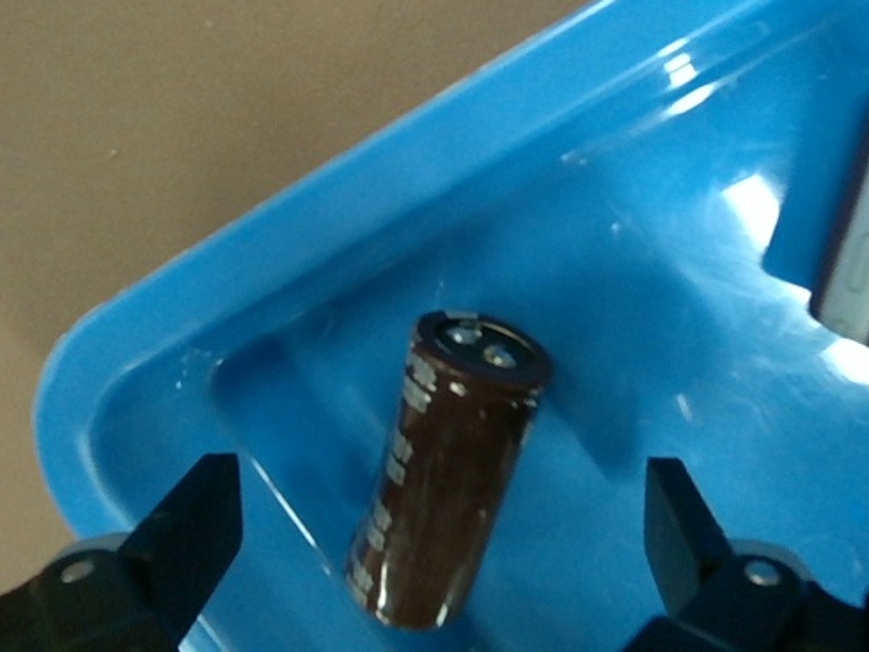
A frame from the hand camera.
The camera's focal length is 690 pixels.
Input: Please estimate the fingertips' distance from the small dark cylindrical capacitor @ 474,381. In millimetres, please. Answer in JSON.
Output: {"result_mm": 53}
